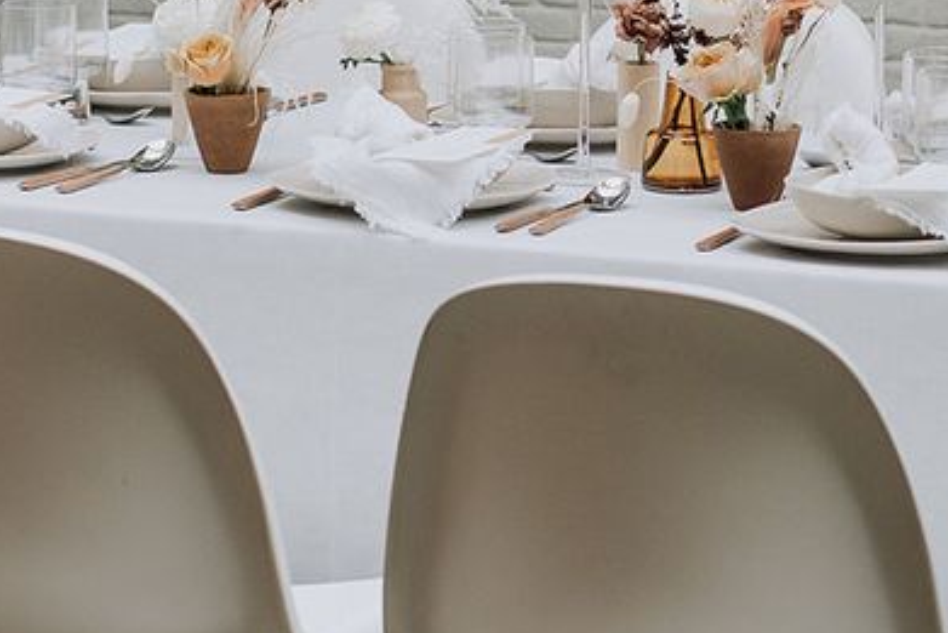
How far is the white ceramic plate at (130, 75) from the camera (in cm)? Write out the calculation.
Endpoints: (89, 78), (171, 78)
Real size ≈ 10.0 cm
Size in the image = 171 − 89 = 82 px
Focal length ≈ 2660 px
Distance from the camera = focal length × real size ÷ size in the image = 2660 × 10.0 ÷ 82 = 324.4 cm
